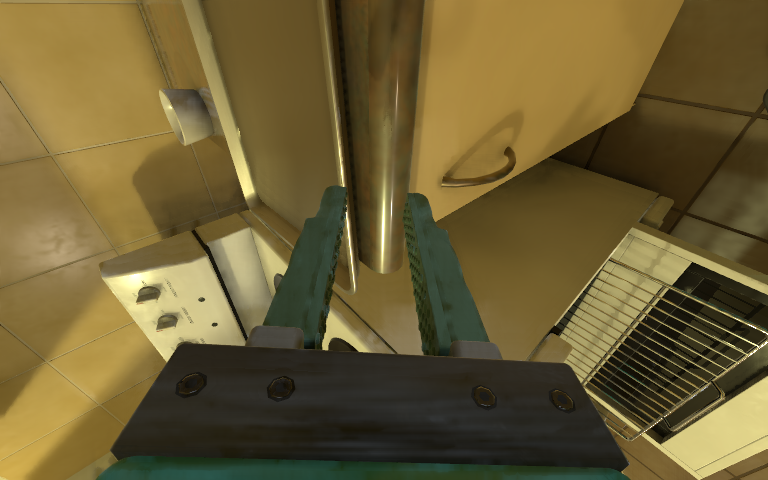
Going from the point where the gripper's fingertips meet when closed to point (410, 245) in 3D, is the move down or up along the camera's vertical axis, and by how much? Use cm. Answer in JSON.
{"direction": "down", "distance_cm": 2.2}

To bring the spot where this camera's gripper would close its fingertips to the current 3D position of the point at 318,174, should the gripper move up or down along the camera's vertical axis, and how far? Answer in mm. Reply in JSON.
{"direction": "up", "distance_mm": 42}

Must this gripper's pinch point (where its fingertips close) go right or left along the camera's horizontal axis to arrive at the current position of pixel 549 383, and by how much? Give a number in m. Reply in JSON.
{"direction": "right", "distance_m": 0.037}

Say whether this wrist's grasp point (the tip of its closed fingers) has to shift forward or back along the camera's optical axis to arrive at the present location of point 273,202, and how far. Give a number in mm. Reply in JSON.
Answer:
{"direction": "forward", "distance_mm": 251}

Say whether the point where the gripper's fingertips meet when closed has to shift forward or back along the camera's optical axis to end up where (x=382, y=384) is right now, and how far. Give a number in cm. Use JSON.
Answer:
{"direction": "back", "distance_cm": 11.0}

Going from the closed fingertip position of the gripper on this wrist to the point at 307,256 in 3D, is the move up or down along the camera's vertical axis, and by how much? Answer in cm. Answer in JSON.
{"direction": "down", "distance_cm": 2.5}

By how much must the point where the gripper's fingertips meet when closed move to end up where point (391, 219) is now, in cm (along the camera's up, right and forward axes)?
(-0.3, 1.1, 8.3)

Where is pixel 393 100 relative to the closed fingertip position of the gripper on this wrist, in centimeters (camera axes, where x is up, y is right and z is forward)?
(6.8, 1.0, 2.6)

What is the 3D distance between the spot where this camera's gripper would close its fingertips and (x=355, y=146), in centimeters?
8.2

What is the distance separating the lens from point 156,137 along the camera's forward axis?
605 millimetres

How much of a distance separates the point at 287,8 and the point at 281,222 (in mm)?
250

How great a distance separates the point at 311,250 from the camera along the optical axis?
0.107 metres

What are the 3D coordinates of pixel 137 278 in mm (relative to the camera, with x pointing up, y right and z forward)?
(-67, -429, 536)

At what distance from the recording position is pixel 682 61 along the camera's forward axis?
2.283 ft

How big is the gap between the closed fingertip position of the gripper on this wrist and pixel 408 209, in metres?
0.022

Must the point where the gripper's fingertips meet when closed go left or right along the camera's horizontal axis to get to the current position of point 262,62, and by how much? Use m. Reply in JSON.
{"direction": "left", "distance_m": 0.106}

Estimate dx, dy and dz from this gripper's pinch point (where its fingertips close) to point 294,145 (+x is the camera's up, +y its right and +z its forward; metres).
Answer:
(0.073, -0.083, 0.134)

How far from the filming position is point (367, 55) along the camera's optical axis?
0.184m

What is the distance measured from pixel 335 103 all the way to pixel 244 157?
27.9 cm

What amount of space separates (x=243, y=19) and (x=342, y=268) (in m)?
0.247
